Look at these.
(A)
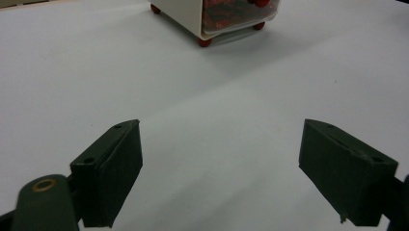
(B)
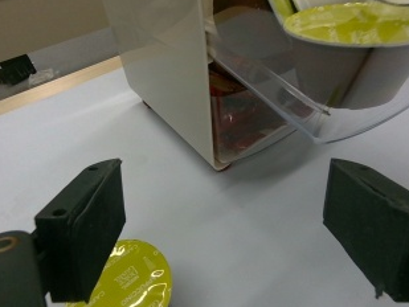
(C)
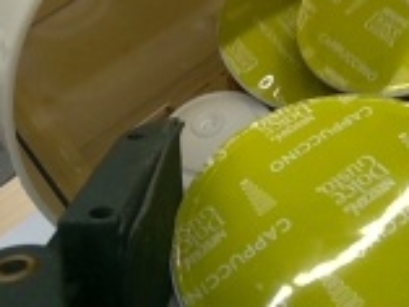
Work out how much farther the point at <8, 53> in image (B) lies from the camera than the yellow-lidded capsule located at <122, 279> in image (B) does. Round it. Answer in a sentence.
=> From the viewpoint, the point at <8, 53> in image (B) is farther than the yellow-lidded capsule located at <122, 279> in image (B) by approximately 122 cm.
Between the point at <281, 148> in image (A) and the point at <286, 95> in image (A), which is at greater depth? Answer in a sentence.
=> In terms of distance to the camera, between the point at <281, 148> in image (A) and the point at <286, 95> in image (A) the larger belongs to the point at <286, 95> in image (A).
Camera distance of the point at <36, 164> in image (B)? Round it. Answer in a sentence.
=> Looking through the camera, the point at <36, 164> in image (B) is about 27 cm away.
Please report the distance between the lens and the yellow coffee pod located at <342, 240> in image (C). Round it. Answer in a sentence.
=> The photo places the yellow coffee pod located at <342, 240> in image (C) at a depth of 8 cm.
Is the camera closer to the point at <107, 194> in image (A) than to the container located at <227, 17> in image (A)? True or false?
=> True
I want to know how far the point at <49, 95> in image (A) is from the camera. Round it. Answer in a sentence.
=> Looking through the camera, the point at <49, 95> in image (A) is about 18 cm away.
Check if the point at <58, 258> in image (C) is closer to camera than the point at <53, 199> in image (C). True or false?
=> True
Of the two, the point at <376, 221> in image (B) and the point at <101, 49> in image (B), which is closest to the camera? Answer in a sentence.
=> For the point at <376, 221> in image (B) versus the point at <101, 49> in image (B), closer to the camera is the point at <376, 221> in image (B).
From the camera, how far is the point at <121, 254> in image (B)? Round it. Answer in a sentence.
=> The point at <121, 254> in image (B) sits 15 cm from the camera.
